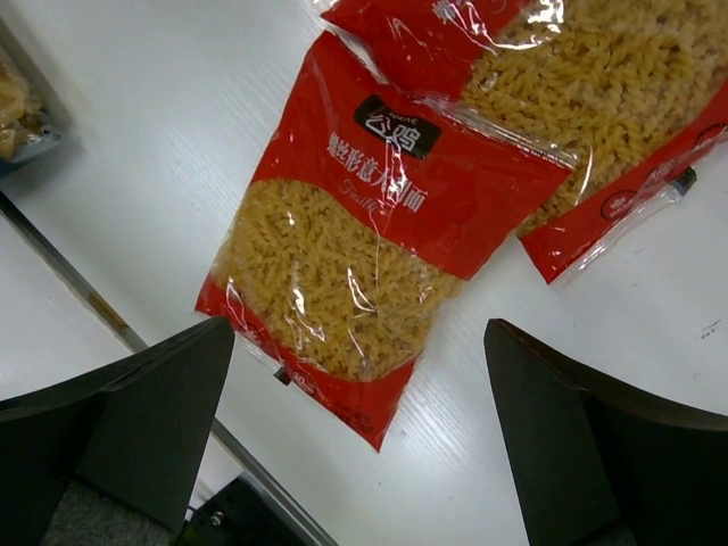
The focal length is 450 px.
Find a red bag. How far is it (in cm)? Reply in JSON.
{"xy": [380, 201], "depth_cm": 25.6}
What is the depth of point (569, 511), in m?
0.085
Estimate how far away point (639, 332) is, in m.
0.302
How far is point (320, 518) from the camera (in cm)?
38.2
